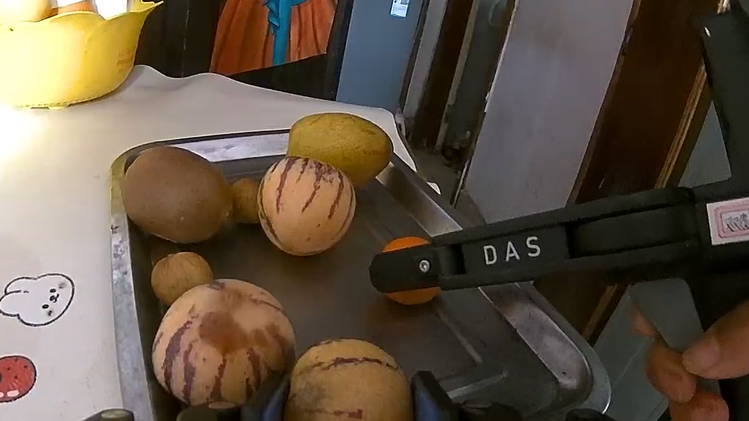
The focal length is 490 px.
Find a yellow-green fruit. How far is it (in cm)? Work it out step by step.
Location: (343, 140)
Edges: (297, 122), (386, 166)
Size in pixels = √((386 − 297)² + (166 − 122)²) = 99 px
True size ≈ 6.5 cm
Distance from the camera = focal length × true size ÷ size in pixels = 490 × 6.5 ÷ 99 = 32.2 cm
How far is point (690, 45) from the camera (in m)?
0.59
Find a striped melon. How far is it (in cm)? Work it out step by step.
Location: (306, 200)
Edges: (259, 191), (350, 224)
Size in pixels = √((350 − 259)² + (224 − 191)²) = 97 px
True size ≈ 5.1 cm
Distance from the camera = focal length × true size ÷ size in pixels = 490 × 5.1 ÷ 97 = 25.8 cm
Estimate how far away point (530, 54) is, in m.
1.31
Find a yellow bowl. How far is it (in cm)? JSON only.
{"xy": [71, 57], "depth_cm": 35.8}
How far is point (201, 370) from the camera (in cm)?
15.3
